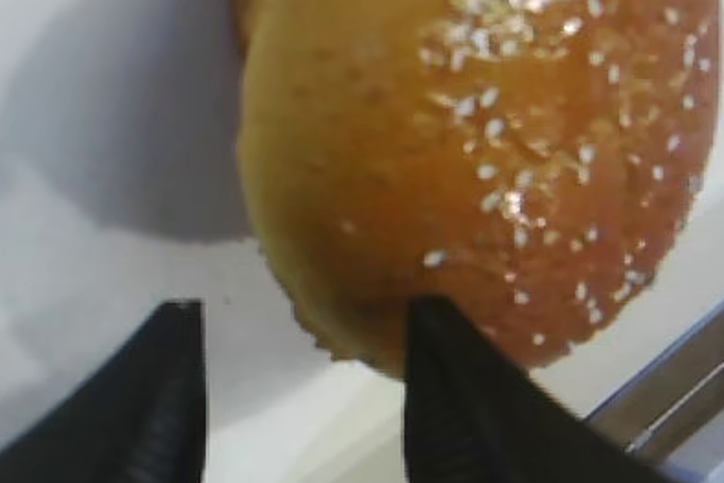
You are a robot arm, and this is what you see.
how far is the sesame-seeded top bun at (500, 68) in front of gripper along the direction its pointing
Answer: 0.7 cm.
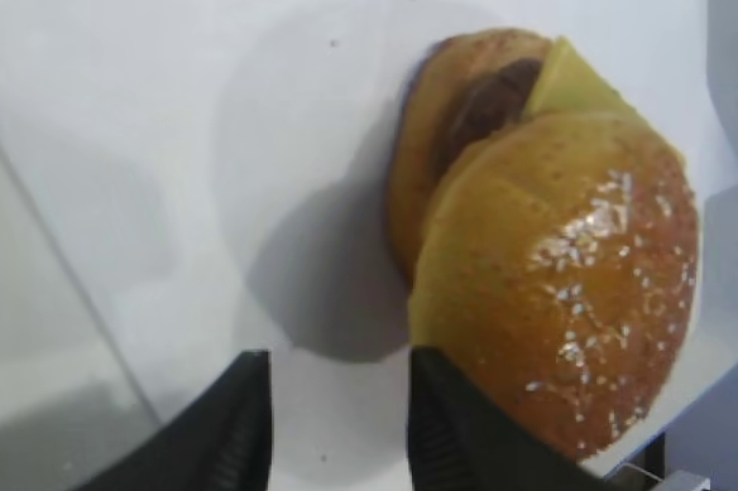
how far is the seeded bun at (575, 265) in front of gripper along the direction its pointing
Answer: 1.5 cm.
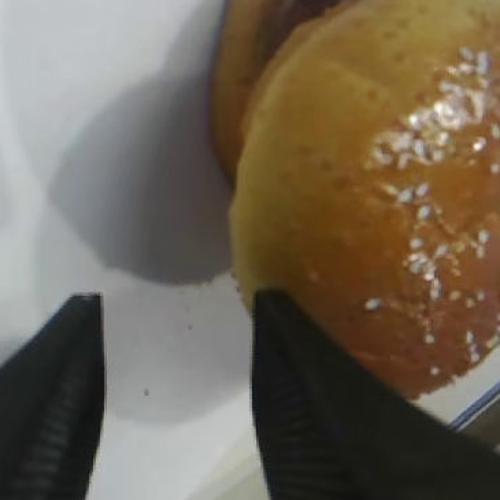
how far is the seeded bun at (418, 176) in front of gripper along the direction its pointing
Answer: 0.8 cm.
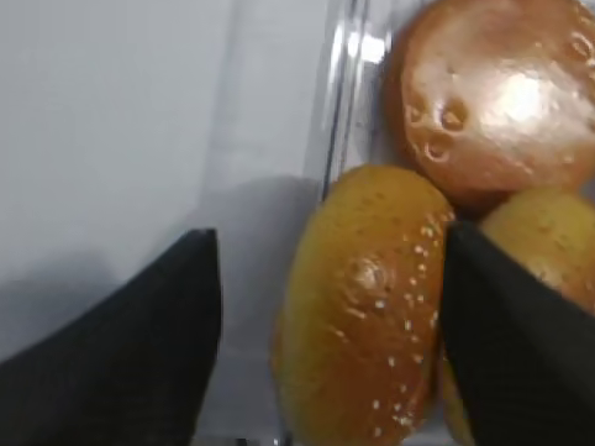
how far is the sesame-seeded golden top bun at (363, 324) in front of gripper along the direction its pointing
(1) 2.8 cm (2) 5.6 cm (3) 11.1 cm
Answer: 1
